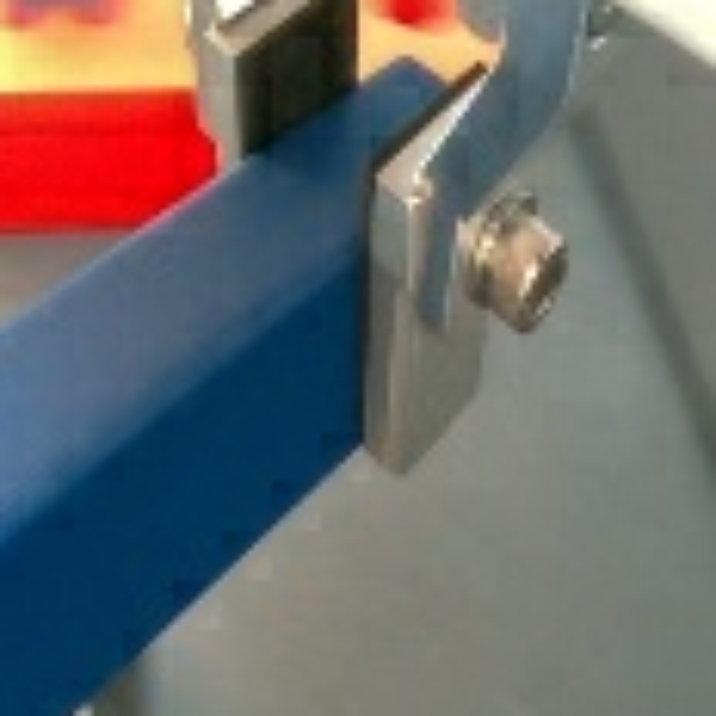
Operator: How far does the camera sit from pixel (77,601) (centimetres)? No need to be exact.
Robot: 10 centimetres
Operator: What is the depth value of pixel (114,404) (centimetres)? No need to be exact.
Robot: 10 centimetres
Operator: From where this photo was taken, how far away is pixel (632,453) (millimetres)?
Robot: 354 millimetres
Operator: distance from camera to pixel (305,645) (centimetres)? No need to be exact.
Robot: 30 centimetres
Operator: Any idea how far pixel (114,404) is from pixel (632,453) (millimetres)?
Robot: 282 millimetres
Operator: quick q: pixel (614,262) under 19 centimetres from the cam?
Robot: No
